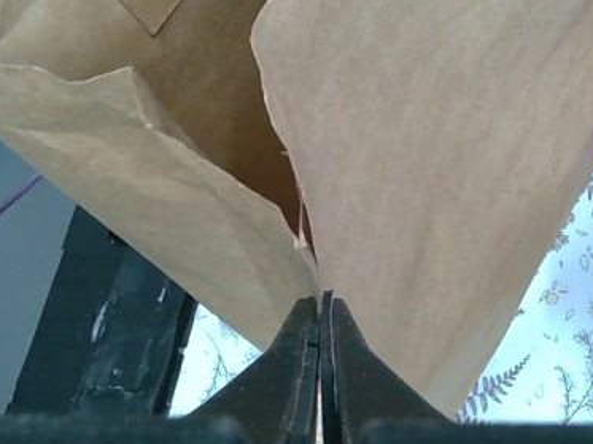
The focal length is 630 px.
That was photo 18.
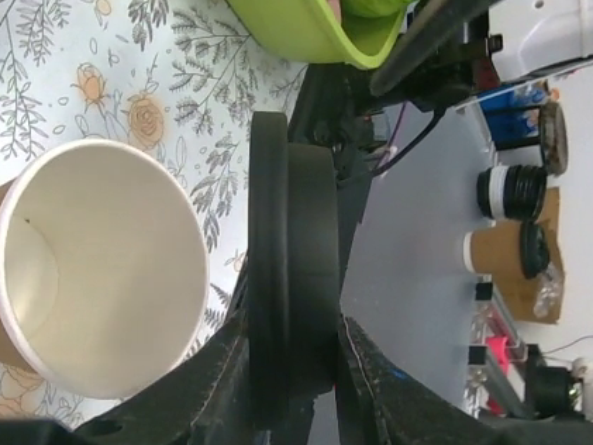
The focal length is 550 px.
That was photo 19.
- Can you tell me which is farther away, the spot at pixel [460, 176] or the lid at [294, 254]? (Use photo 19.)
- the spot at pixel [460, 176]
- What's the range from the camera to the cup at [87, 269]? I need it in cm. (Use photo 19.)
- 25.4 centimeters
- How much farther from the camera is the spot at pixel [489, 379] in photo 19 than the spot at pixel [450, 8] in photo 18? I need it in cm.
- 66.6 centimeters
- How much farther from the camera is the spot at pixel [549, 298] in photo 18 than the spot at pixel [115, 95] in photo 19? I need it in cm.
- 7.1 centimeters
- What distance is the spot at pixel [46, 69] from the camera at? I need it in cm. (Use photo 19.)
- 27.9 centimeters
